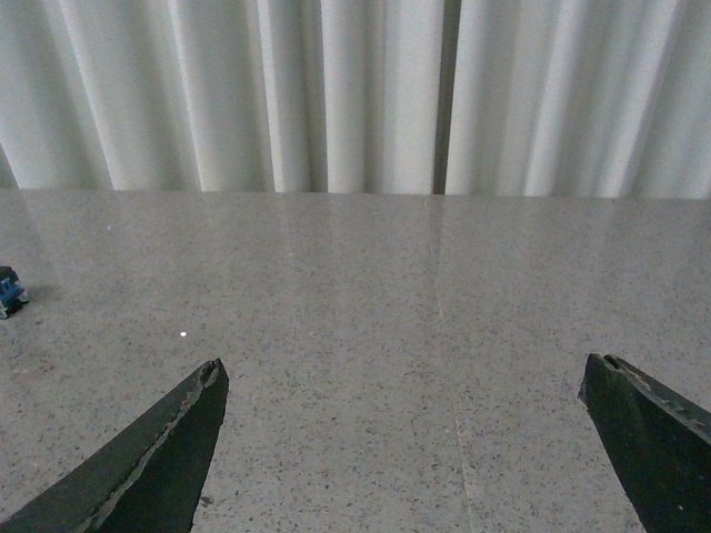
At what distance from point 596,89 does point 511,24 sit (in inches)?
5.94

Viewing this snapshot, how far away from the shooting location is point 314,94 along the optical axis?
634 millimetres

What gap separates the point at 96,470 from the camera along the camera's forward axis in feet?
0.216

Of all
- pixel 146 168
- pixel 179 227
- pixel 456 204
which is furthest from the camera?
pixel 146 168

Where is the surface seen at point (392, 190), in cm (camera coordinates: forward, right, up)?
(68.9, 5.7, 12.7)

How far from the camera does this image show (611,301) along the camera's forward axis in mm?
411

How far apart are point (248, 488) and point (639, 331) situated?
0.333m

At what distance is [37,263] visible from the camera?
18.86 inches

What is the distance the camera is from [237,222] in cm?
57.0

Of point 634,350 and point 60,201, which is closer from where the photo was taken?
point 634,350

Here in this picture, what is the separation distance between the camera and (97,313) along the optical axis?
0.397 meters

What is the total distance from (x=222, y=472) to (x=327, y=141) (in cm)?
49.8

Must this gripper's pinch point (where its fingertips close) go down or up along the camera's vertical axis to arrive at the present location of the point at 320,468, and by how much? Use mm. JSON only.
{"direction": "down", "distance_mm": 94}

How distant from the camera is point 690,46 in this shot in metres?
0.566

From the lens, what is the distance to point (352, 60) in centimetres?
58.8

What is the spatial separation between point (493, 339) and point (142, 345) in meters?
0.287

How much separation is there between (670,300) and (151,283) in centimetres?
50.2

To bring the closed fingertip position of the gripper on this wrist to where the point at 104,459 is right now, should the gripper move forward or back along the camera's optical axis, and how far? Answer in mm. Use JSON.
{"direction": "back", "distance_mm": 32}

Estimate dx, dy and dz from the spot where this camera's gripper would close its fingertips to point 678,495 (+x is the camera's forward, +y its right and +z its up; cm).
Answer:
(-2.5, 4.7, -1.6)

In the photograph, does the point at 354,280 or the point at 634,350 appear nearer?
the point at 634,350

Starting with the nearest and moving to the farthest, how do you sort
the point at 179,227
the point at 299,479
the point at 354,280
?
the point at 299,479 < the point at 354,280 < the point at 179,227

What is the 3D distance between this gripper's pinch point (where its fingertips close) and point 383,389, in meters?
0.224

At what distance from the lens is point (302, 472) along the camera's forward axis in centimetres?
25.9

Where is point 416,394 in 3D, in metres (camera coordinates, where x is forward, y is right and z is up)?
(0.310, 0.042, -0.086)

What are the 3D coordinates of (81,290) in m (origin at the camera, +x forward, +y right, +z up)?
(0.431, -0.269, -0.018)

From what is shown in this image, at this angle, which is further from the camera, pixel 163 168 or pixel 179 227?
pixel 163 168
